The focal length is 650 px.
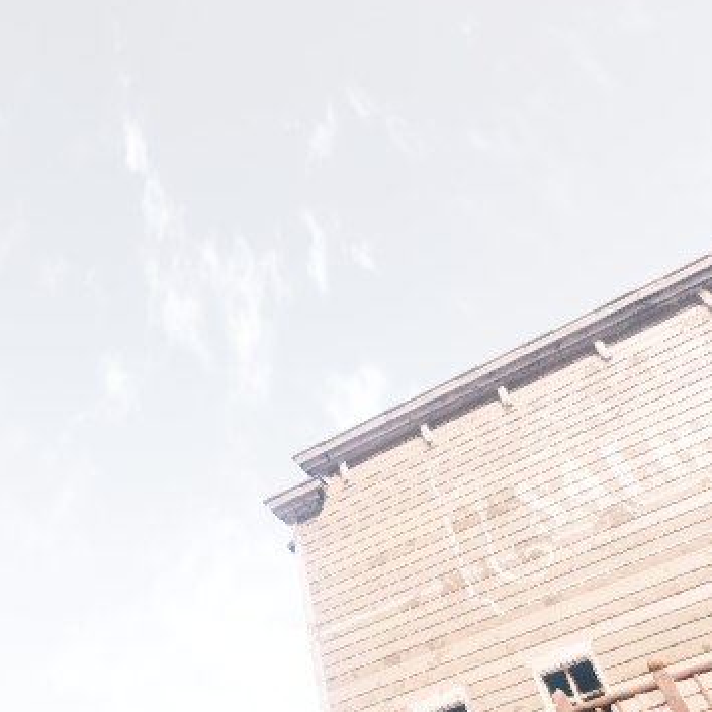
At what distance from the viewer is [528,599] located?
33.9 ft

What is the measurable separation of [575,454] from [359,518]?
425cm

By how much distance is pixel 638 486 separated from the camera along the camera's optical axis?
10752 millimetres

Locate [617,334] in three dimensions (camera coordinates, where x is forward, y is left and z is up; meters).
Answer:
(12.77, -4.99, 0.33)

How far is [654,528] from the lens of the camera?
33.5 feet

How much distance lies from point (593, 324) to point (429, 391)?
3.40 meters

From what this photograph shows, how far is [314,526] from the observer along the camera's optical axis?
13049 millimetres

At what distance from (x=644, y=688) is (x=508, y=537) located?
4.88 meters

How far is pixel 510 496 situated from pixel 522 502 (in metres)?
0.25

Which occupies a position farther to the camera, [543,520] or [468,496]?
[468,496]

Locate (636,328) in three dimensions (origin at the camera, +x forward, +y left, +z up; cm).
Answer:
(1266, -528, 44)

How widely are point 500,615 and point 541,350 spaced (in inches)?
205

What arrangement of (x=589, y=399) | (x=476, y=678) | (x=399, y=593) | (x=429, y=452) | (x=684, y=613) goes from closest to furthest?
(x=684, y=613), (x=476, y=678), (x=399, y=593), (x=589, y=399), (x=429, y=452)

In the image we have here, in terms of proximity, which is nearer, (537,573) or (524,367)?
(537,573)

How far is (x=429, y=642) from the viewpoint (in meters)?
10.6

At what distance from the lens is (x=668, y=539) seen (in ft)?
32.9

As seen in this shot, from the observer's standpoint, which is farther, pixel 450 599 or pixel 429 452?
pixel 429 452

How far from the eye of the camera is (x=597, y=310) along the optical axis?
1289 cm

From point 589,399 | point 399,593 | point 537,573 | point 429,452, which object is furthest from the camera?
point 429,452

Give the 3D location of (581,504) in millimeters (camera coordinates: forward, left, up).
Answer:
(10957, -3761, -2561)

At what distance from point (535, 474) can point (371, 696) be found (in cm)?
475

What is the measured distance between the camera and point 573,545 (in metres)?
10.6

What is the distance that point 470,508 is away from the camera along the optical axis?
11.8 m
